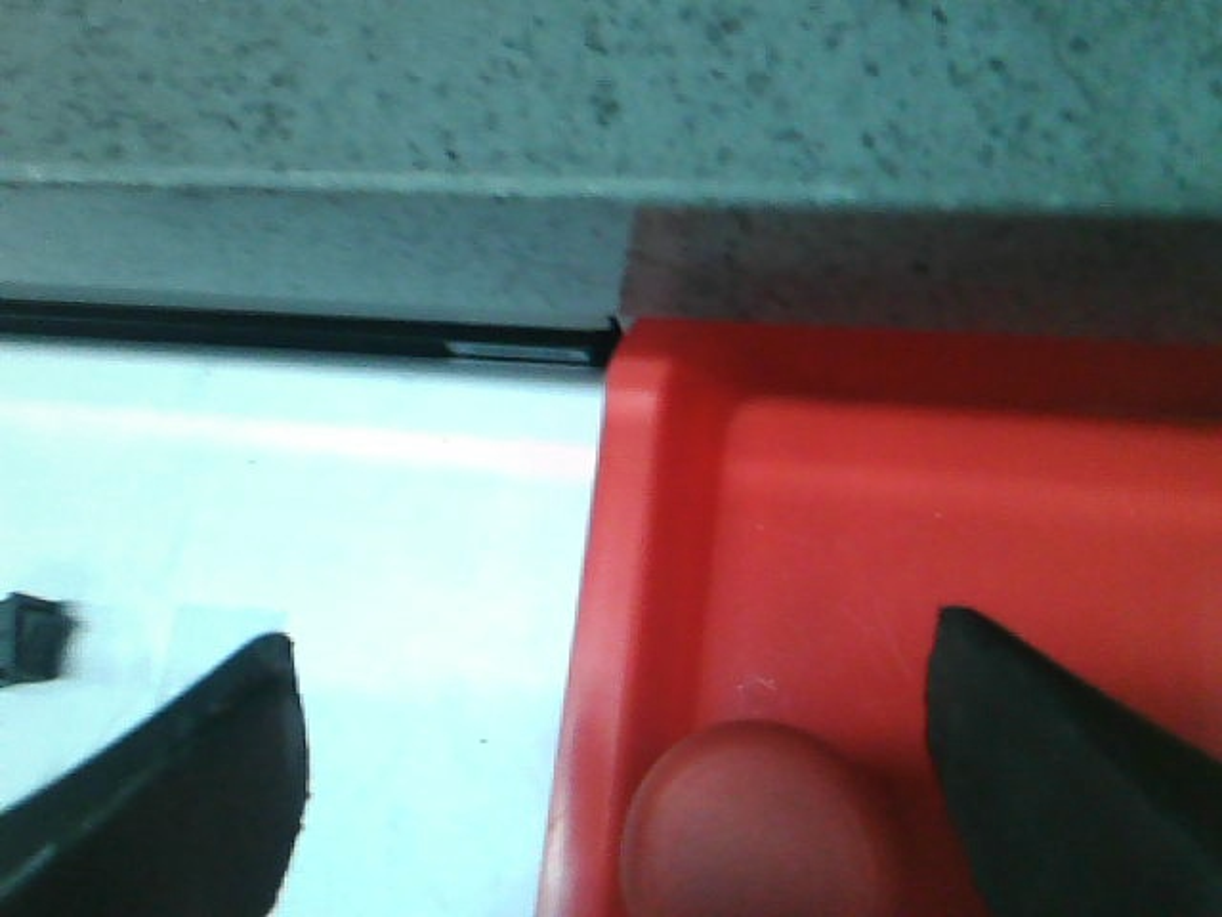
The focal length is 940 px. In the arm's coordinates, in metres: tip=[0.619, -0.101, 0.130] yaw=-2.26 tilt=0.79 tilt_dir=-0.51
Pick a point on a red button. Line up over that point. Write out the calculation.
Red button: at (764, 826)
Going straight down, the gripper lands at: (660, 721)
Error right in the picture ≈ 0.014 m
Error up in the picture ≈ -0.016 m
Picture right, in the arm's axes = (cos(yaw), sin(yaw)) = (cos(-2.26), sin(-2.26)) = (-0.636, -0.772)
Picture up, in the arm's axes = (-sin(yaw), cos(yaw)) = (0.772, -0.636)
Move = error right × picture right + error up × picture up = 0.014 × (-0.636, -0.772) + (-0.016) × (0.772, -0.636) = (-0.021, -0.001) m
New position = tip + move = (0.619, -0.101) + (-0.021, -0.001) = (0.598, -0.102) m
Distance to move = √((-0.021)² + (-0.001)²) = 0.021 m
Lined up before the move (within 0.02 m)? 0.021 ≥ 0.02, so no
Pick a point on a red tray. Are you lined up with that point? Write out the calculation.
Red tray: at (898, 478)
Going straight down, the gripper lands at: (660, 721)
Error right in the picture ≈ 0.048 m
Error up in the picture ≈ 0.060 m
Picture right, in the arm's axes = (cos(yaw), sin(yaw)) = (cos(-2.26), sin(-2.26)) = (-0.636, -0.772)
Picture up, in the arm's axes = (-sin(yaw), cos(yaw)) = (0.772, -0.636)
Move = error right × picture right + error up × picture up = 0.048 × (-0.636, -0.772) + 0.060 × (0.772, -0.636) = (0.016, -0.075) m
New position = tip + move = (0.619, -0.101) + (0.016, -0.075) = (0.635, -0.176) m
Distance to move = √(0.016² + (-0.075)²) = 0.077 m
Lined up (within 0.02 m)? 0.077 ≥ 0.02, so no
